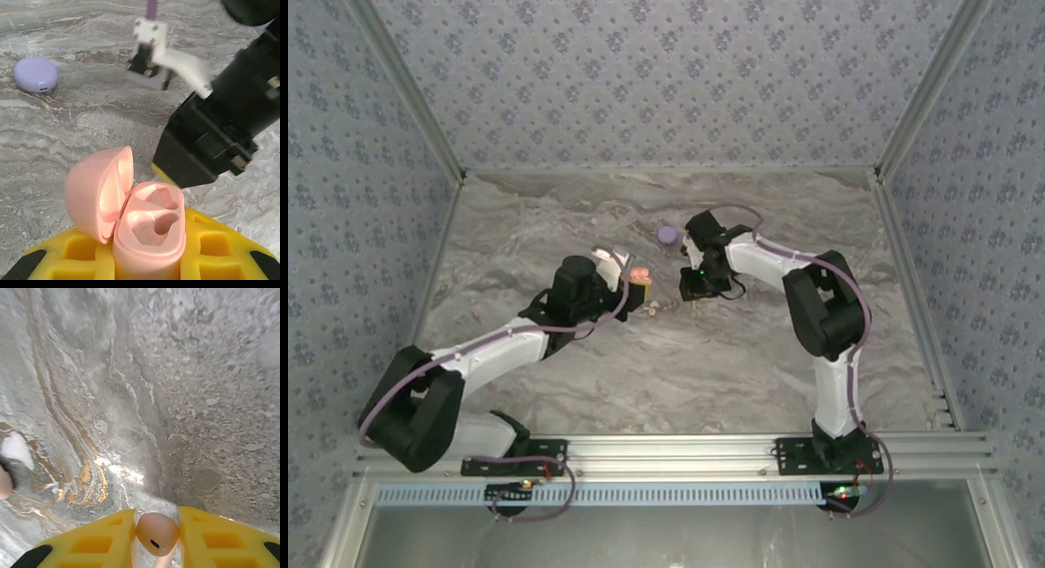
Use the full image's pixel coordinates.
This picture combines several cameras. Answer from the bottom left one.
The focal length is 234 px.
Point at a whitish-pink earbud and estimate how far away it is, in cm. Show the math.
Pixel: (157, 532)
Edges: (141, 542), (177, 542)
Size in the image = 177 - 141 = 36 px
Real size ≈ 1.3 cm
Depth = focal length × real size / size in the image = 234 × 1.3 / 36 = 8.4 cm
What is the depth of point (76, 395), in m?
0.103
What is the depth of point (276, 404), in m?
0.080
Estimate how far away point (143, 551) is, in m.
0.115
